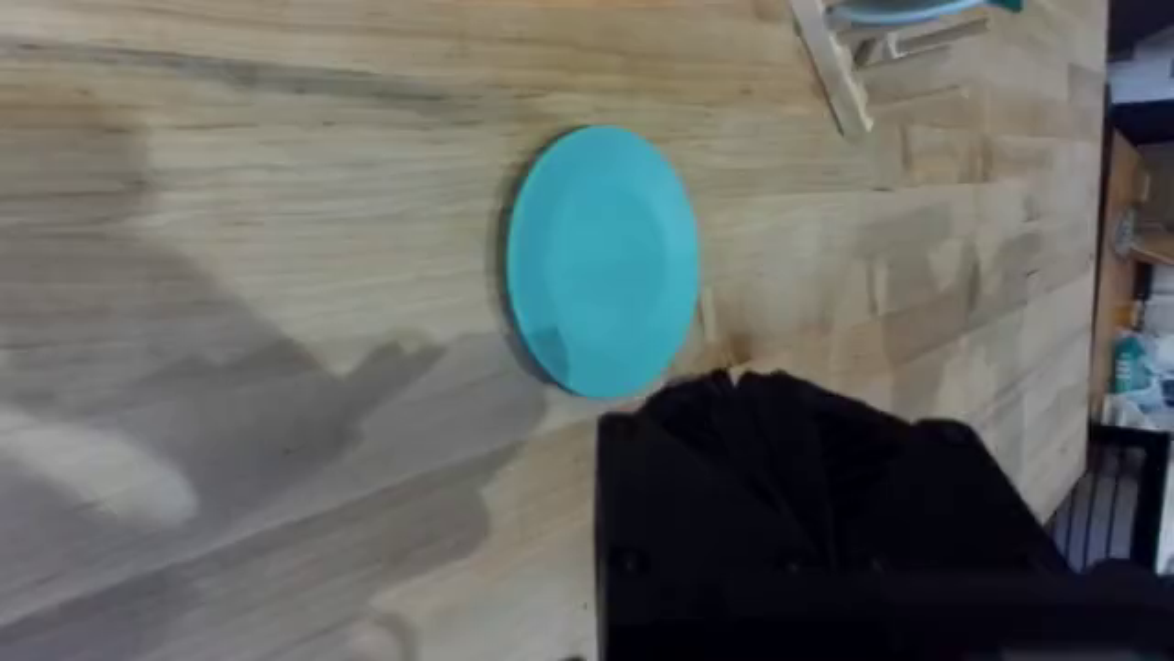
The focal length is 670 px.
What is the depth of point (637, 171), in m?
0.296
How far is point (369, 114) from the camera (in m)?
0.218
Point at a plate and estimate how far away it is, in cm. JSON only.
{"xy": [604, 261], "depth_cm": 28.8}
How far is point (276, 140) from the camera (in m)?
0.199
